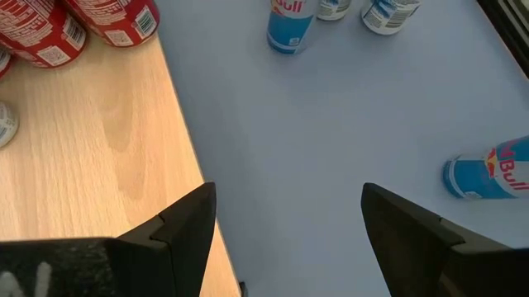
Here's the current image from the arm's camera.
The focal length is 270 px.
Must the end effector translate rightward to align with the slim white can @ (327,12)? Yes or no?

yes

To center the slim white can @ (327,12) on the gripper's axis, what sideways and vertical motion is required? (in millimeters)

61mm to the right, 98mm up

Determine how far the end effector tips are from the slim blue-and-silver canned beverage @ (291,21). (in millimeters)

approximately 219mm

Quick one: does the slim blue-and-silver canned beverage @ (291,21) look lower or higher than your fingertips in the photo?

higher

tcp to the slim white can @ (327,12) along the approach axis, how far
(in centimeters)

approximately 26.7cm

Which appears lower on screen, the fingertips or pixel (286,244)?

pixel (286,244)

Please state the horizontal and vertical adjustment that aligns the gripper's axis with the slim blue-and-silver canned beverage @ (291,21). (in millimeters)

12mm to the right, 82mm up

